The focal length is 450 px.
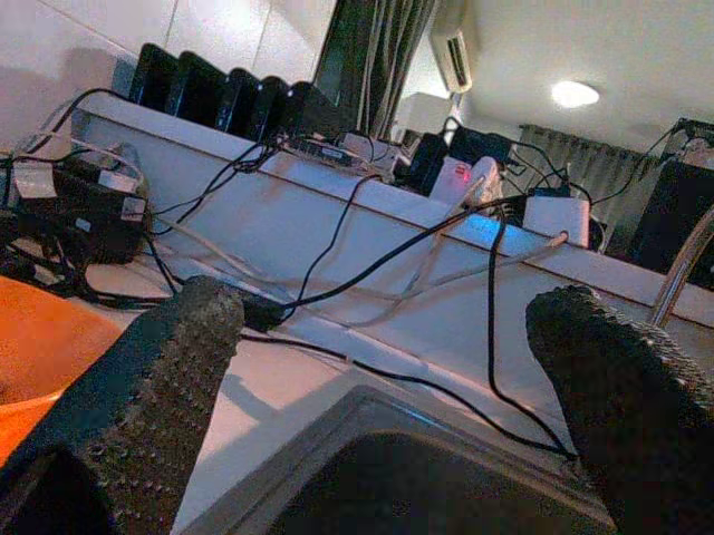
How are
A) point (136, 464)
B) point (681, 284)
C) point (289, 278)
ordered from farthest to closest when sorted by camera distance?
point (289, 278), point (681, 284), point (136, 464)

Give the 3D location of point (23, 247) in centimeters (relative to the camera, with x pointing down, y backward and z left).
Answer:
(-1.5, -57.7, 42.1)

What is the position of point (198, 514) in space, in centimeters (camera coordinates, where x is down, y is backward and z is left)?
(15.5, -27.4, 9.5)

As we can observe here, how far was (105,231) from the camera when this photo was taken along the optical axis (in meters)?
0.628

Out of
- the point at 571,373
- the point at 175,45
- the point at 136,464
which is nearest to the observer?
the point at 136,464

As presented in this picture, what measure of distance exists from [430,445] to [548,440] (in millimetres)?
152

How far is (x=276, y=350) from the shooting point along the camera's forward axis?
551 millimetres

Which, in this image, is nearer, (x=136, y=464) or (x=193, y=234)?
(x=136, y=464)

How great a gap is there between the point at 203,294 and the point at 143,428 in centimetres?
3.3

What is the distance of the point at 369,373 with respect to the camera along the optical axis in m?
0.573

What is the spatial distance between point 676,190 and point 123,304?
2.207 feet

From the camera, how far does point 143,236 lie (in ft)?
2.231

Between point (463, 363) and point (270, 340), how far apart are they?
241 mm

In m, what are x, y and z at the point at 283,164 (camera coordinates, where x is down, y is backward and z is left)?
(-0.130, -0.615, 0.097)

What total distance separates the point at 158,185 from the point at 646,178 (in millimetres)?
722

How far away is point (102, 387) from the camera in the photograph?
62 mm

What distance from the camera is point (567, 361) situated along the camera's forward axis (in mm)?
90

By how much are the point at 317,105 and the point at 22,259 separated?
0.434 m

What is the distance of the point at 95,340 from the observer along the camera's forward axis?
32.9 cm

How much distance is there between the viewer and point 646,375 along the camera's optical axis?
0.229 ft

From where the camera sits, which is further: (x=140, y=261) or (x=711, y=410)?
(x=140, y=261)

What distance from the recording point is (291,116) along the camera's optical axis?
670mm

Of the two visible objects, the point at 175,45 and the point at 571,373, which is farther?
the point at 175,45
